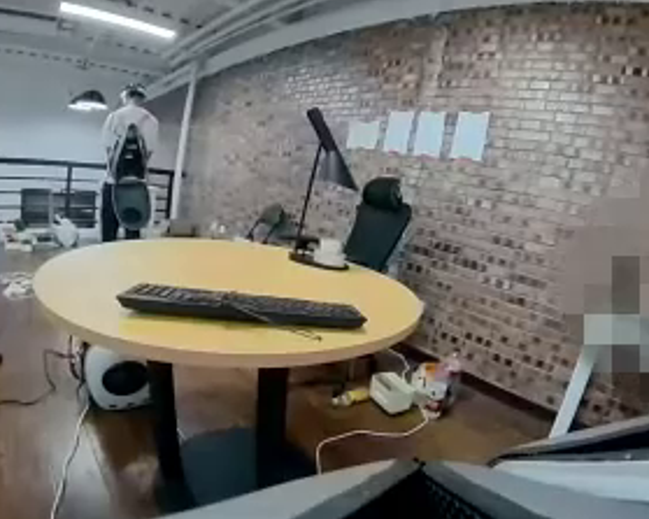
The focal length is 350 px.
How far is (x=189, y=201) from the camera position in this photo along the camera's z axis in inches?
199.17

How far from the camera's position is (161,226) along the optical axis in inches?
191.34

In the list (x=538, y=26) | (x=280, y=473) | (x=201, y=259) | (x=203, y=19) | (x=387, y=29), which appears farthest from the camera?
(x=203, y=19)

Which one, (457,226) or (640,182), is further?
(457,226)

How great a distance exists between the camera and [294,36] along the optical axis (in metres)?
3.30

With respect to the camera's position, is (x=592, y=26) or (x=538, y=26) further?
(x=538, y=26)

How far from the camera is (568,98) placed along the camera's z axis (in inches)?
58.64

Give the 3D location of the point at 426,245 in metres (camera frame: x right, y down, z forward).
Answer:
(0.644, -0.096, 2.171)

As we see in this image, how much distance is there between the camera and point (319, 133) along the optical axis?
1.17 m

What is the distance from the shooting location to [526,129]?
65.92 inches

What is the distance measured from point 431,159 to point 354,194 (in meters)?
0.69

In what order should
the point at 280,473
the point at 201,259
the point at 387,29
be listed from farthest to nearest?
the point at 387,29 > the point at 201,259 > the point at 280,473

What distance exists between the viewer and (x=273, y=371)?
80.7cm

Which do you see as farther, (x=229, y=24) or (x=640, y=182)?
(x=229, y=24)

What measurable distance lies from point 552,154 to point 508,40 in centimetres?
78.7

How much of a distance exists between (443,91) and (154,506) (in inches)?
99.47

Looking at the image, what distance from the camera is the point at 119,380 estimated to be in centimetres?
131.8

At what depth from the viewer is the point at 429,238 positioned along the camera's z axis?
2.15 m

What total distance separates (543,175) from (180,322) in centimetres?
181.1

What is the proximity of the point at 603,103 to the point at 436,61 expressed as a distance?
1.13 meters

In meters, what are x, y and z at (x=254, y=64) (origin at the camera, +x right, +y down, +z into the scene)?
(-0.863, -2.220, 3.875)

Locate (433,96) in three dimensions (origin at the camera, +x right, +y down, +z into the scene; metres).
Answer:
(0.672, -1.084, 2.129)

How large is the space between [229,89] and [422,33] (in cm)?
284.3
